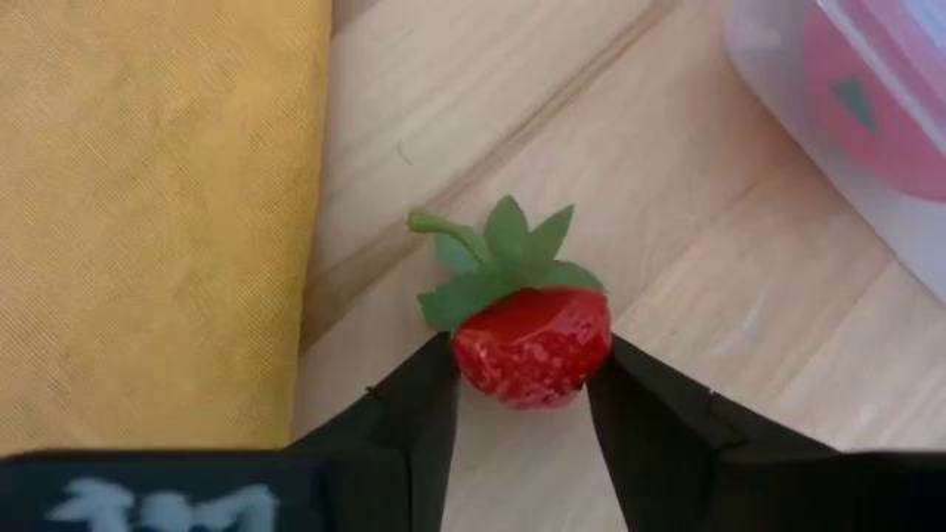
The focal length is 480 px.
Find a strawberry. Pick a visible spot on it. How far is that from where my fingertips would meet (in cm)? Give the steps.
Where the fingertips would meet: pixel (521, 350), depth ~ 10.9 cm
Strawberry: pixel (521, 308), depth ~ 9.3 cm
Ahead = object depth - fingertip depth = 9.3 - 10.9 = -1.6 cm
Right of the fingertips ~ -0.2 cm
Down from the fingertips ~ -1.1 cm
Total distance = sqrt(ahead**2 + right**2 + down**2) = sqrt((-1.6)**2 + (-0.2)**2 + (-1.1)**2) = 2.0 cm
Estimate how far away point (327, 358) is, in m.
0.10
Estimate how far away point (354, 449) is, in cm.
5.6
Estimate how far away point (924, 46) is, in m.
0.08
